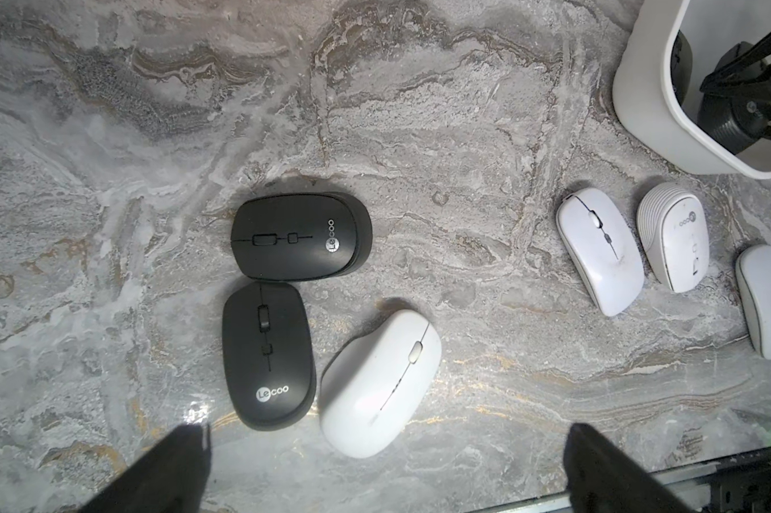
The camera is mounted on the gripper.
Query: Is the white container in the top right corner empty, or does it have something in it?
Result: It has some dark items in it.
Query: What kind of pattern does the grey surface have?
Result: Swirling, marble-like veins
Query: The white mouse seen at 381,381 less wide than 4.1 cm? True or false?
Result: false
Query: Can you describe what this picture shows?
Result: Several black and white computer mice lie on a grey stone-look surface, with a white container in the top right corner and dark gripper tips at the bottom edge.
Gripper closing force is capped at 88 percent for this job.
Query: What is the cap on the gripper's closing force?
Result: 88 percent
